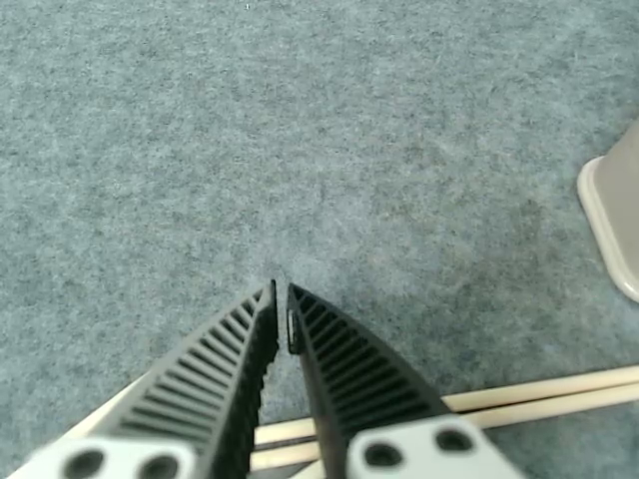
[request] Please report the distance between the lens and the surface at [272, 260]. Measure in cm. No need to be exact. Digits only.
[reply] 19
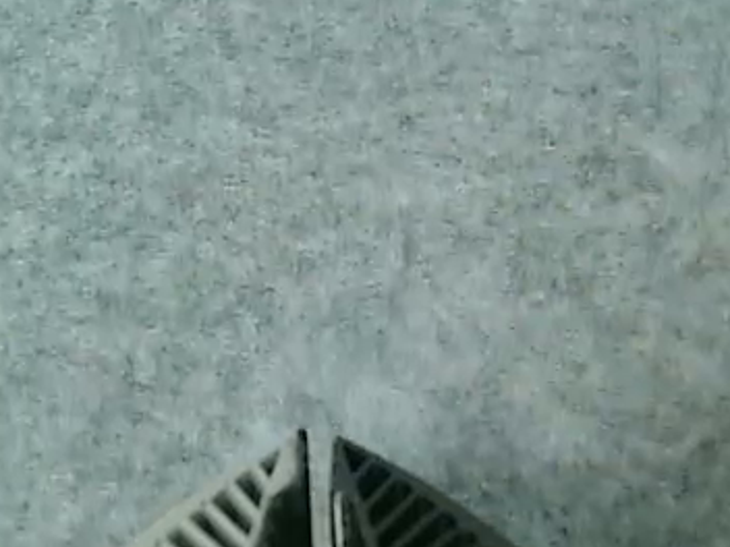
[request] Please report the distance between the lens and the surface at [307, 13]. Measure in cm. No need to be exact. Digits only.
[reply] 24
